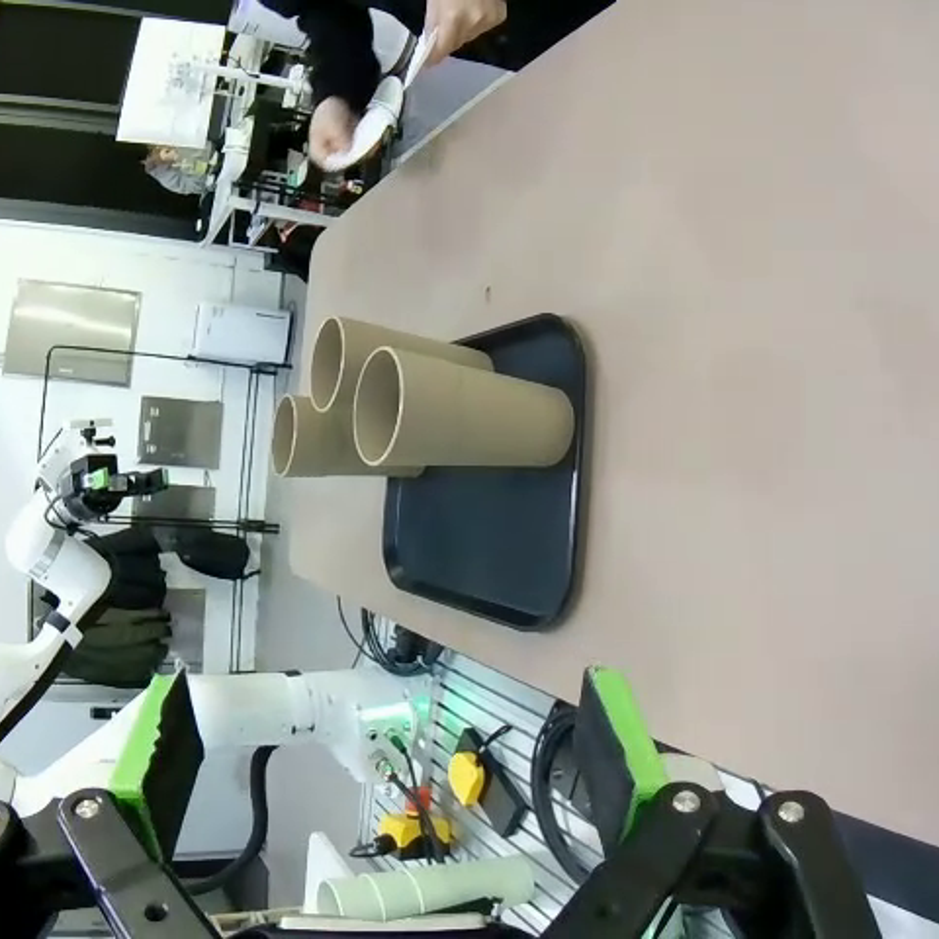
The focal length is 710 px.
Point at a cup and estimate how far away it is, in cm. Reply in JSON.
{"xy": [425, 411], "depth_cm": 47.9}
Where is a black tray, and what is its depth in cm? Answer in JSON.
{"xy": [480, 542], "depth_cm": 66.1}
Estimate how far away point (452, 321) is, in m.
0.738
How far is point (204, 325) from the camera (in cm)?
424.5
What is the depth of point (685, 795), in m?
0.090
